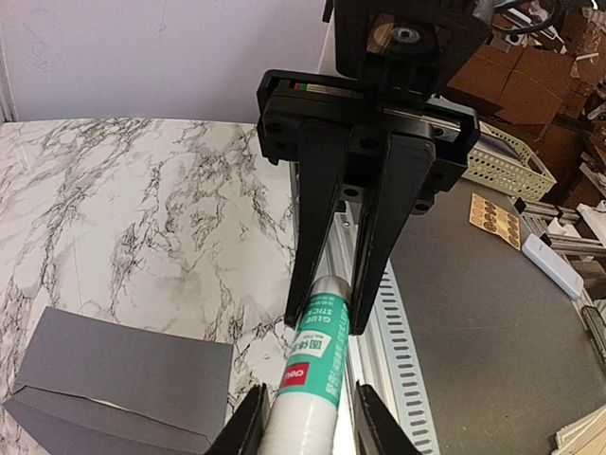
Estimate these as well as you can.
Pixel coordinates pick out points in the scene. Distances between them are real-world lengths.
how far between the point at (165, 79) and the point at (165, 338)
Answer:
54.0 centimetres
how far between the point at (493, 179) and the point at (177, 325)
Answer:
66.6 centimetres
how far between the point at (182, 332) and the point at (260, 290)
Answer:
9.8 centimetres
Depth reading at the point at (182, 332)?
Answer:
29.1 centimetres
